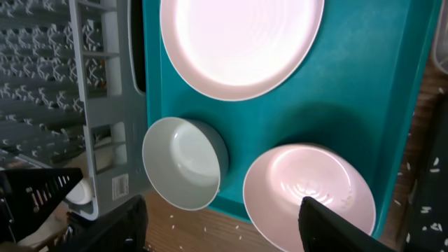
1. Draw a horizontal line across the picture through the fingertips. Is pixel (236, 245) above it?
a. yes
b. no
b
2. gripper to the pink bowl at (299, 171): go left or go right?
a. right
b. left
a
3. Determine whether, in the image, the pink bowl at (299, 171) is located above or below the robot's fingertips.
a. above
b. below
a
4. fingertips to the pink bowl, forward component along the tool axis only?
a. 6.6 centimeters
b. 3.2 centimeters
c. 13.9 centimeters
c
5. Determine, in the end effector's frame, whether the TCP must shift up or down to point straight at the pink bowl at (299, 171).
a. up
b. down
b
